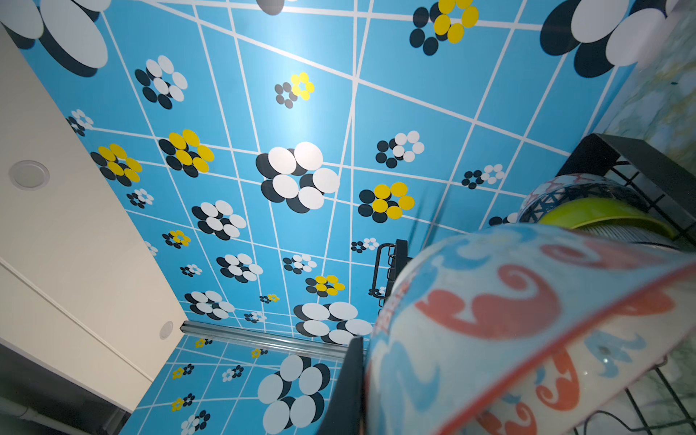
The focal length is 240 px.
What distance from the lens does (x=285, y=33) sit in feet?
1.127

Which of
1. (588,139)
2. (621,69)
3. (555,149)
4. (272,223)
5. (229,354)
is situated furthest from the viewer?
(229,354)

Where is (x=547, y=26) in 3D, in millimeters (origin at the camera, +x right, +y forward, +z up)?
(233, 303, 219)

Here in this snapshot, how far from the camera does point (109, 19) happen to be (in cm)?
36.4

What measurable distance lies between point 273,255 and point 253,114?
345 millimetres

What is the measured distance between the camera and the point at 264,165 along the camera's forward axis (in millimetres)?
478

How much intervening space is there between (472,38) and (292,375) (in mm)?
975

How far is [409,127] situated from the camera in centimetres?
39.9

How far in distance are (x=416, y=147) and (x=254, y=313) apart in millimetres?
752

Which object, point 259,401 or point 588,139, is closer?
point 588,139

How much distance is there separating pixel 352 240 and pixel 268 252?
0.774ft

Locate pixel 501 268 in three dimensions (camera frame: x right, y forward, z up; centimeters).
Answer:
(4.0, 6.9, -1.5)

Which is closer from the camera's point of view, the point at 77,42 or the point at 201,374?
the point at 77,42

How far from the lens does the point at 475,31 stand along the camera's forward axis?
316 mm

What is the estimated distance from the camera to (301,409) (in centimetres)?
77.2

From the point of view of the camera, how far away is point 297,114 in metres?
0.409

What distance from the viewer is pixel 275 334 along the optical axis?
2.962ft
